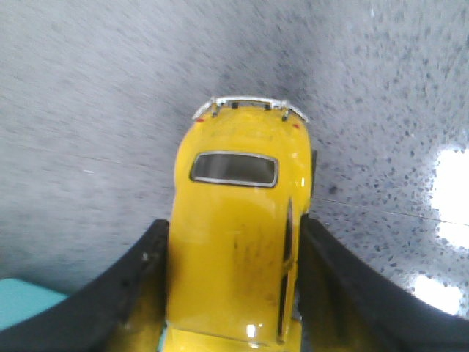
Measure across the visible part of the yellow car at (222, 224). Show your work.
Actual size ≈ 3.7 cm
Edges: (170, 221), (298, 230)
Size in pixels = √((298 − 170)² + (230 − 221)²) = 128 px
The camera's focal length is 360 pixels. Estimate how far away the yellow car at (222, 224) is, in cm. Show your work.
Depth = focal length × actual size ÷ size in pixels = 360 × 3.7 ÷ 128 = 10.4 cm
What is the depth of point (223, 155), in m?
0.108
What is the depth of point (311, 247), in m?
0.103
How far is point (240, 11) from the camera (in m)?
0.203
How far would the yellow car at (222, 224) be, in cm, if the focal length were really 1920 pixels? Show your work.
Depth = focal length × actual size ÷ size in pixels = 1920 × 3.7 ÷ 128 = 55.5 cm
